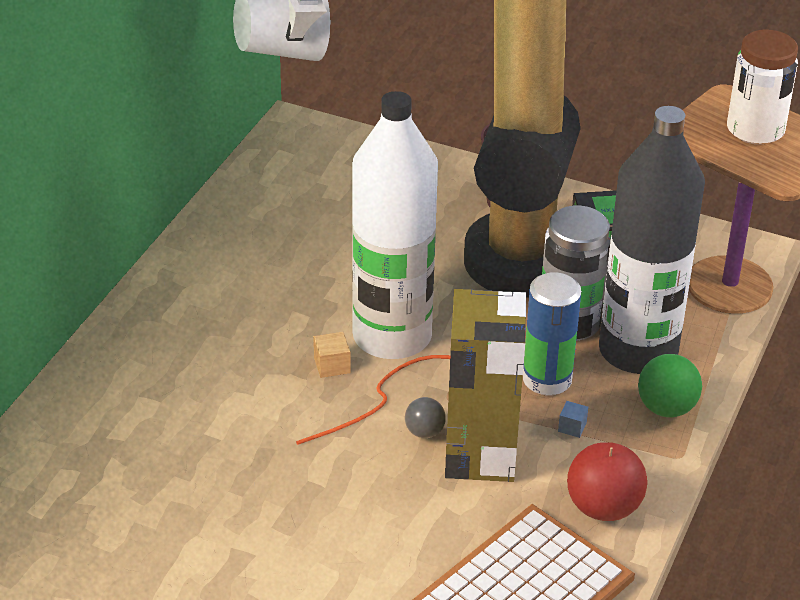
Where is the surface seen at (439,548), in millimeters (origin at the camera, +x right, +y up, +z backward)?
(39, -243, -1804)

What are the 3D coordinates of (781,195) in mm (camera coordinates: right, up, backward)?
(394, 108, -1901)

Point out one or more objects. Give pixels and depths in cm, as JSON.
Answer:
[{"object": "jar", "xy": [763, 87], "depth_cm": 191.4}]

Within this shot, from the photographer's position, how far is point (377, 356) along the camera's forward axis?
6.604 feet

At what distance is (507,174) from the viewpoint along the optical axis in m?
1.994

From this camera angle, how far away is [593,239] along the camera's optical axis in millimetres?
1945

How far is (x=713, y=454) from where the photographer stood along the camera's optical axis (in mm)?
1908

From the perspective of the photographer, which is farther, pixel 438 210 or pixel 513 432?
pixel 438 210

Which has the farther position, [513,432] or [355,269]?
[355,269]

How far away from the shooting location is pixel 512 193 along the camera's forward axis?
79.08 inches

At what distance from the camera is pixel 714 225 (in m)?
2.200

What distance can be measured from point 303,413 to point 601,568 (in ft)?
1.218

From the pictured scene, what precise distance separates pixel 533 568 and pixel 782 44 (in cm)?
60.6

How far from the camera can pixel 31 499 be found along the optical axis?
184.5cm

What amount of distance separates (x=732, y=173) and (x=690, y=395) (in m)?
0.237

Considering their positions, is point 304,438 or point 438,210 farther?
point 438,210

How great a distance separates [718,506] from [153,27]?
4.021 feet

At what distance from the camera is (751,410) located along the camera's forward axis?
9.606 feet
